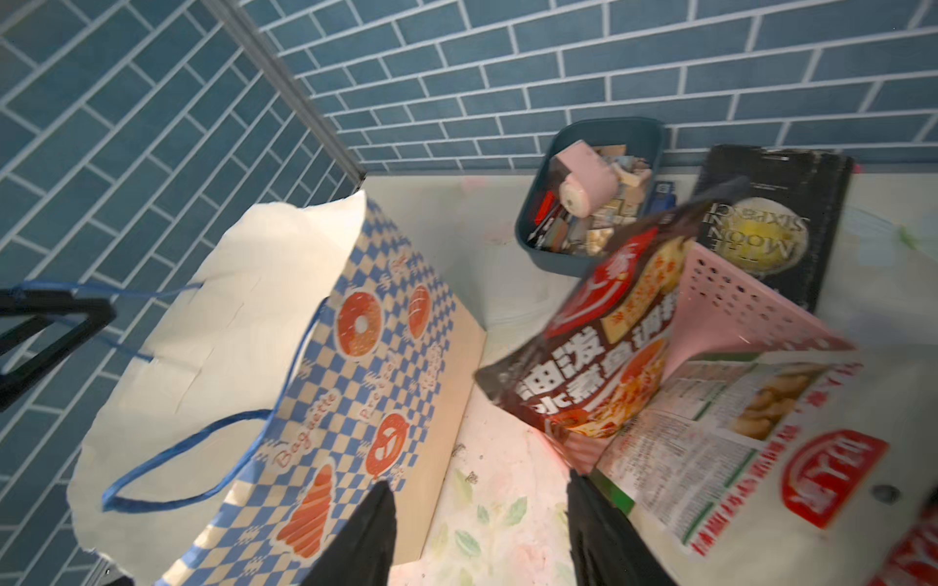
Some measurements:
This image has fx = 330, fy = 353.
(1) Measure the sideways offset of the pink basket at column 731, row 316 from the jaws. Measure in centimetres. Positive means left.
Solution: -28.4
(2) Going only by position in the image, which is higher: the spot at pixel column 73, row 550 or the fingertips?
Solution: the fingertips
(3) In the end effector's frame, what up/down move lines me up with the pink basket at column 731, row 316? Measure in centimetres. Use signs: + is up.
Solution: -8.7
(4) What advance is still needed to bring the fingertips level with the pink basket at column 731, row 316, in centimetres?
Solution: 26.2
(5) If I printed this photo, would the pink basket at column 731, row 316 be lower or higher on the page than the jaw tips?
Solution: higher
